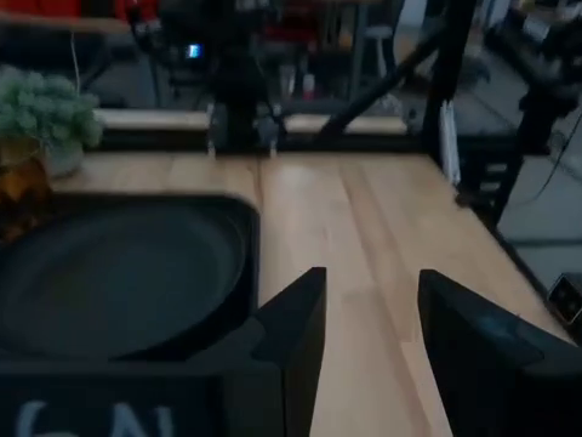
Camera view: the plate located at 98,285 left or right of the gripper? Left
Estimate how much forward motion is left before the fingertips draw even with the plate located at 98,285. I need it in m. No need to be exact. 0.27 m
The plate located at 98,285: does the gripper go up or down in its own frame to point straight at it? Down
